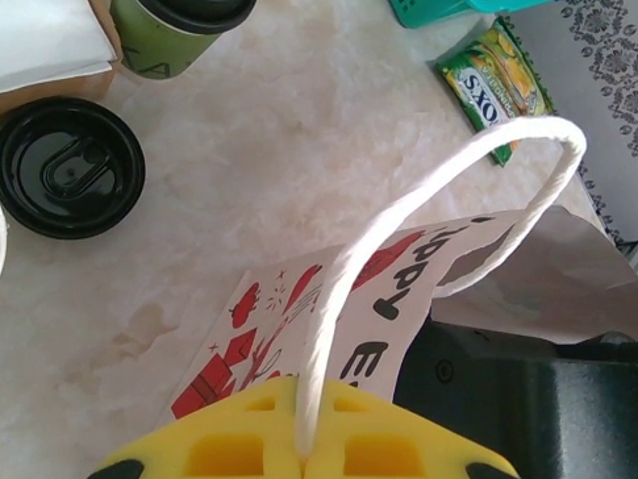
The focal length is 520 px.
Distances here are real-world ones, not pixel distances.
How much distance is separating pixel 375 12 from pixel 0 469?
0.52 m

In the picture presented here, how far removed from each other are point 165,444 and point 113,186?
12.02 inches

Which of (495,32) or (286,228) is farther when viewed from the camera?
(495,32)

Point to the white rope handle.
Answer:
(415,200)

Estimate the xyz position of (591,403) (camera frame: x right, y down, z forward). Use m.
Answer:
(0.068, 0.041, 0.132)

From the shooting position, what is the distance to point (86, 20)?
0.32 metres

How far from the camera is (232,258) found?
40.3 cm

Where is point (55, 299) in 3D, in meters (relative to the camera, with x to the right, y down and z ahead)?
(-0.170, 0.039, 0.329)

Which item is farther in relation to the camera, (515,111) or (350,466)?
(515,111)

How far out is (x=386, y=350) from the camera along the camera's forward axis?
14.3 centimetres

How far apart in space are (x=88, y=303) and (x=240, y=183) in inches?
5.84

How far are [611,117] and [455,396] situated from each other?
71.7cm

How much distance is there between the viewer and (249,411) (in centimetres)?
7.9

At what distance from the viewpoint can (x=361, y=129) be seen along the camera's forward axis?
504mm

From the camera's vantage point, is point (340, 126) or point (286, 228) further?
point (340, 126)

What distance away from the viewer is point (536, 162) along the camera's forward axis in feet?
2.15

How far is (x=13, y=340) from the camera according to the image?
1.022 ft

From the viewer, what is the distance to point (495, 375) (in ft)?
0.42
